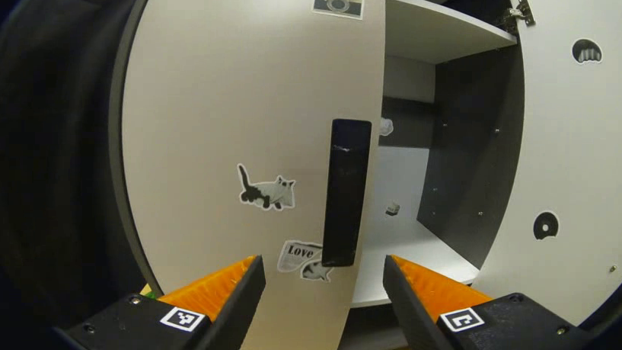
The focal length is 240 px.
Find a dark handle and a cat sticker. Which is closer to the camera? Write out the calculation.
Dark handle: pixel (351, 130), depth ≈ 16.8 cm
Cat sticker: pixel (269, 194), depth ≈ 20.3 cm
Depths: 16.8 < 20.3
Closer to the camera: dark handle
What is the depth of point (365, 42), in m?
0.190
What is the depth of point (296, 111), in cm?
19.3
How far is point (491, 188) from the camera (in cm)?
33.3
